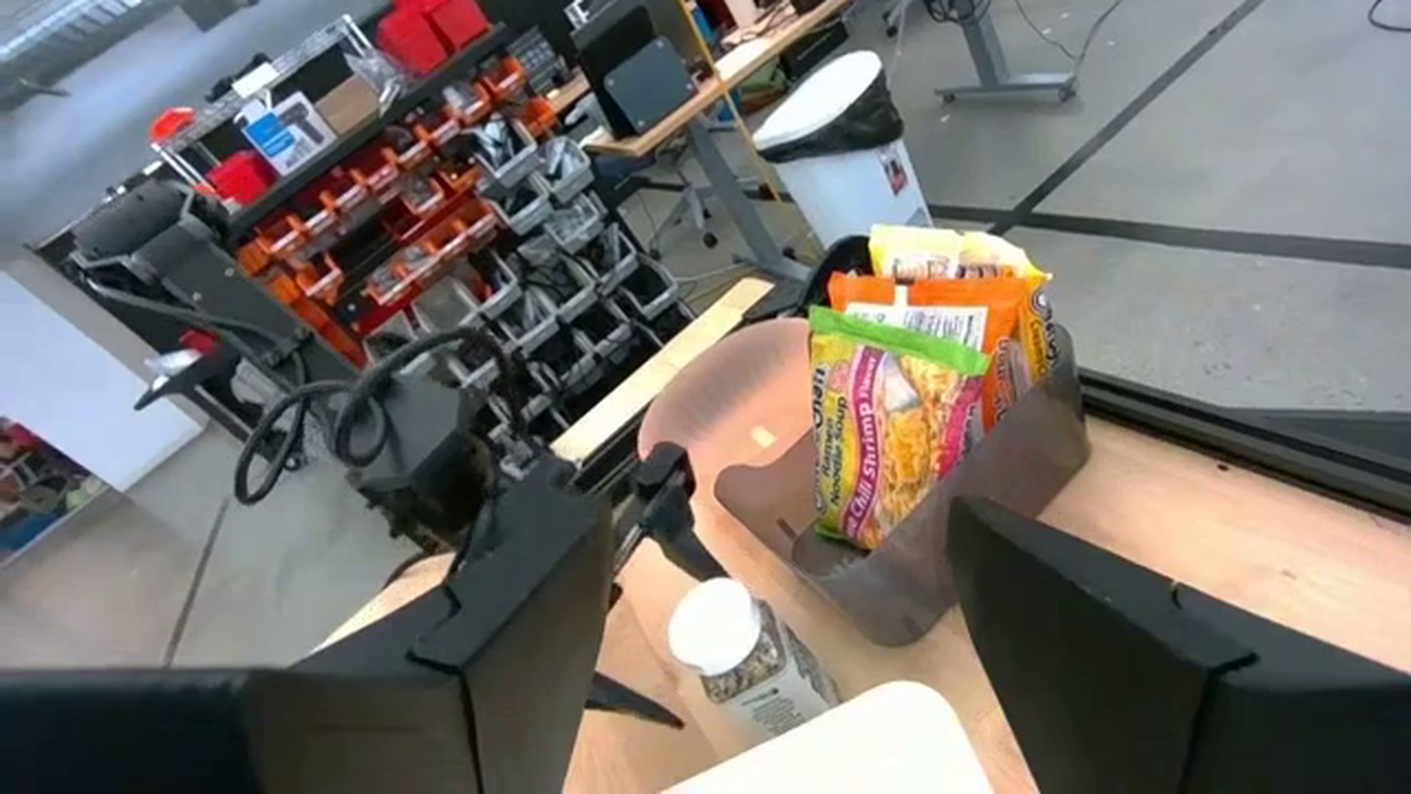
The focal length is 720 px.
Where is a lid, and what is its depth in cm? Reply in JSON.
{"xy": [841, 80], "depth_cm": 208.3}
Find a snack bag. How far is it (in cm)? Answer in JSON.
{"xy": [894, 376], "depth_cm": 38.4}
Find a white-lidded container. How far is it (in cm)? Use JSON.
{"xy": [766, 682], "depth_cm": 32.7}
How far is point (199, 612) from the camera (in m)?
3.249
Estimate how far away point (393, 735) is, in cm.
4.8
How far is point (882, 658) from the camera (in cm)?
39.7
